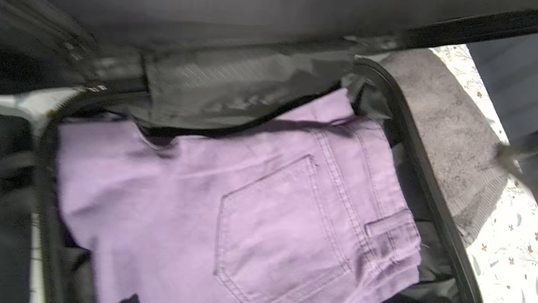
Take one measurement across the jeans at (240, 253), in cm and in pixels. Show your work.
Physical size ≈ 31.1 cm
Opposite edges: (93, 271), (419, 233)
Size in pixels = √((419 − 93)² + (271 − 233)²) = 328 px
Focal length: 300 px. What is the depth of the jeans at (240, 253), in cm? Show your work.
Depth = focal length × physical size ÷ size in pixels = 300 × 31.1 ÷ 328 = 28.4 cm
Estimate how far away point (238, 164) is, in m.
0.307
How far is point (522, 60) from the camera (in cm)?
60.7
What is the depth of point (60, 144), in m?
0.200
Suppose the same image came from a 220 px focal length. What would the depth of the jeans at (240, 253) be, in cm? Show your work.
Depth = focal length × physical size ÷ size in pixels = 220 × 31.1 ÷ 328 = 20.9 cm
